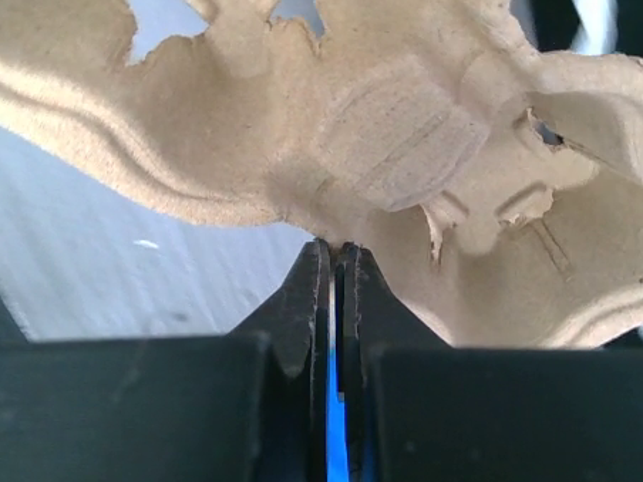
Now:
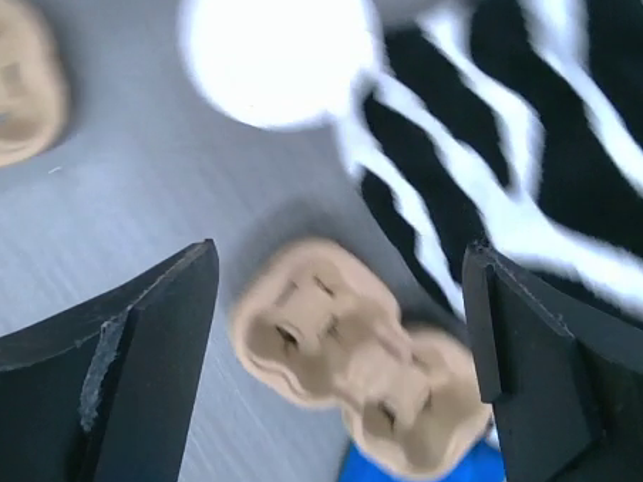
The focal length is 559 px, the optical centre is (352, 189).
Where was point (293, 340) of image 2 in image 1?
hidden
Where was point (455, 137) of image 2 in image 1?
out of view
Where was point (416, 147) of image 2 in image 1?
out of view
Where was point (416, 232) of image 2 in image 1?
[579, 26]
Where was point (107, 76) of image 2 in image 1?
out of view
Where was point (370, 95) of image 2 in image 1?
out of view
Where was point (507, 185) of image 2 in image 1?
out of view
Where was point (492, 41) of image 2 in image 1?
out of view
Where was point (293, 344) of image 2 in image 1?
hidden
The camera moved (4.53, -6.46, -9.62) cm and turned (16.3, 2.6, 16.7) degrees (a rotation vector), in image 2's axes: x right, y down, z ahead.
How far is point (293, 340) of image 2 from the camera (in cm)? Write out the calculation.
Match in image 1: hidden, so can't triangulate
Depth by eye ≈ 42.0 cm
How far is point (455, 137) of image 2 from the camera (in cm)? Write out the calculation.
Match in image 1: out of view, so can't triangulate
Depth by eye ≈ 37.6 cm
